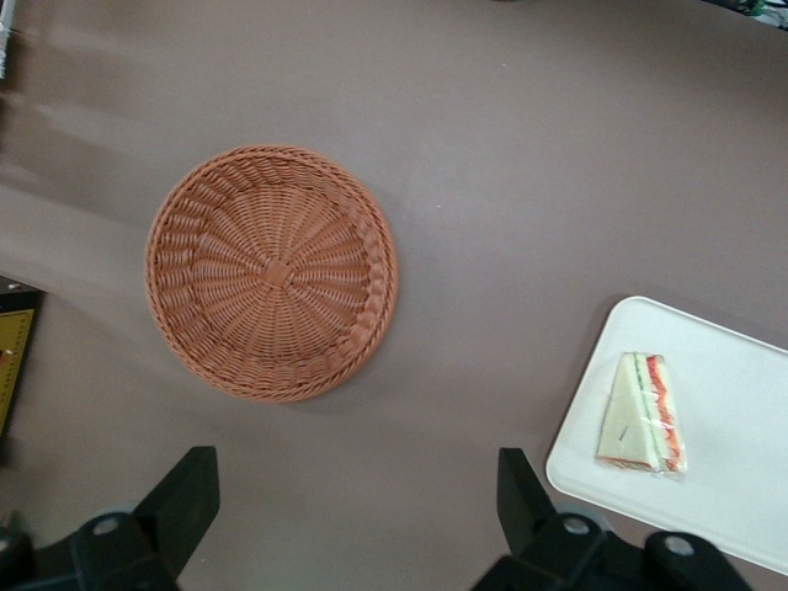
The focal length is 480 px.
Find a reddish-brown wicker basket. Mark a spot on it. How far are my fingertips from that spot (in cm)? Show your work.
Where the fingertips would meet: at (361, 454), depth ≈ 16.3 cm
Reddish-brown wicker basket: at (272, 259), depth ≈ 58.0 cm
Ahead = object depth − fingertip depth = 58.0 − 16.3 = 41.7 cm
Right of the fingertips ≈ -13.9 cm
Down from the fingertips ≈ -10.4 cm
Distance = √(ahead² + right² + down²) = √(41.7² + (-13.9)² + (-10.4)²) = 45.2 cm
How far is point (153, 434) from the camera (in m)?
0.62
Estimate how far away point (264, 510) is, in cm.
62.7
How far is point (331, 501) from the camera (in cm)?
62.3
